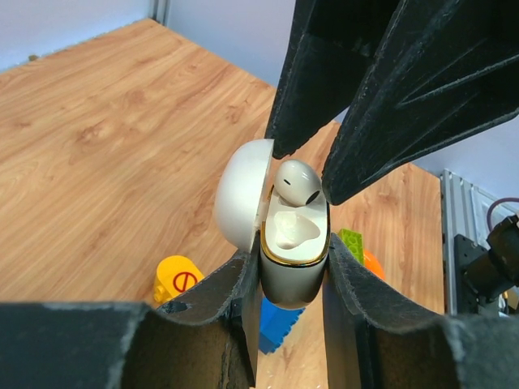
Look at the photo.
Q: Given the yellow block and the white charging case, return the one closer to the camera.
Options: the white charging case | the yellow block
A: the white charging case
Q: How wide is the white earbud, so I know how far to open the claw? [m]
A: 0.016 m
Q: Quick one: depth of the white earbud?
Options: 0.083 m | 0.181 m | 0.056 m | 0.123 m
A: 0.123 m
